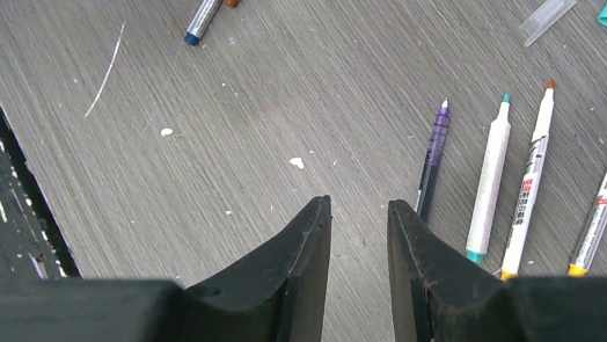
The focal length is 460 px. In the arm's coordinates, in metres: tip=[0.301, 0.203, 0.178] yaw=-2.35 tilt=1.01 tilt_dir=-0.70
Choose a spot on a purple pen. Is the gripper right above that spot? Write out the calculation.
Purple pen: at (429, 180)
Spot straight below the gripper: (392, 211)
Gap right in the image ≈ 0.025 m
Gap up in the image ≈ 0.020 m
Image right, in the arm's axes = (cos(yaw), sin(yaw)) = (cos(-2.35), sin(-2.35)) = (-0.703, -0.711)
Image up, in the arm's axes = (-sin(yaw), cos(yaw)) = (0.711, -0.703)
Move = gap right * image right + gap up * image up = 0.025 * (-0.703, -0.711) + 0.020 * (0.711, -0.703) = (-0.003, -0.032) m
New position = tip + move = (0.301, 0.203) + (-0.003, -0.032) = (0.298, 0.171) m
Distance to move = sqrt((-0.003)^2 + (-0.032)^2) = 0.032 m
Lined up (within 0.02 m)? 0.032 >= 0.02, so no
